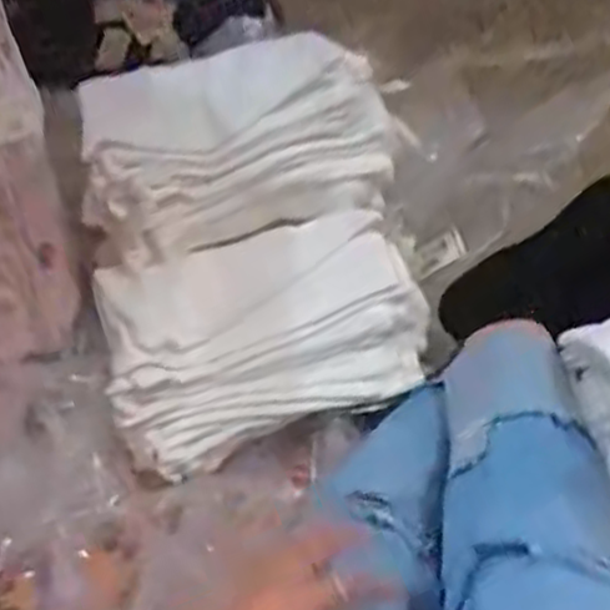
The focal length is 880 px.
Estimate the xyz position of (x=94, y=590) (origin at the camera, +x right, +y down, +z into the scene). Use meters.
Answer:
(-0.154, 0.209, 0.623)

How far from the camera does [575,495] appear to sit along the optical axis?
0.508m

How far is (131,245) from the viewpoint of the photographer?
29.39 inches

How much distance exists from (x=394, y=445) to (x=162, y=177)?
0.295 metres

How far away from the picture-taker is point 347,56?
0.755m

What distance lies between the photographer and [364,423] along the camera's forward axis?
694 mm

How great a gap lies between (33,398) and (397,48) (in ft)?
3.161

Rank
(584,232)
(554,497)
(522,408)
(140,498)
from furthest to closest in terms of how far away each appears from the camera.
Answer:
(584,232) → (140,498) → (522,408) → (554,497)

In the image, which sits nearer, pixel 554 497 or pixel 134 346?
pixel 554 497

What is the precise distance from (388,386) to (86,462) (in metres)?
0.244

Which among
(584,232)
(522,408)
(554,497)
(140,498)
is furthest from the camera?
(584,232)

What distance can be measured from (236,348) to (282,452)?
3.48 inches

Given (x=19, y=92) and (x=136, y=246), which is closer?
(x=19, y=92)

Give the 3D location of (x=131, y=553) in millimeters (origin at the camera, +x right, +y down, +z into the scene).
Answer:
(-128, 183, 632)

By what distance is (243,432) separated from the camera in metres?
0.674

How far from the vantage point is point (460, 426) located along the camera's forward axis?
57.7cm

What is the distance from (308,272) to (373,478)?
194mm

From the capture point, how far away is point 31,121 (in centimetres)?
69.5

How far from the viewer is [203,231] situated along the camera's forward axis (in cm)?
75.2

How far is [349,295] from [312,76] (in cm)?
18.8

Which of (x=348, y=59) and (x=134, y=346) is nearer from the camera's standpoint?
(x=134, y=346)

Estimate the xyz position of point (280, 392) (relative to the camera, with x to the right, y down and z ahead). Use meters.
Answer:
(-0.019, 0.068, 0.682)

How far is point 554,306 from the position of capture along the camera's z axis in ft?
2.538
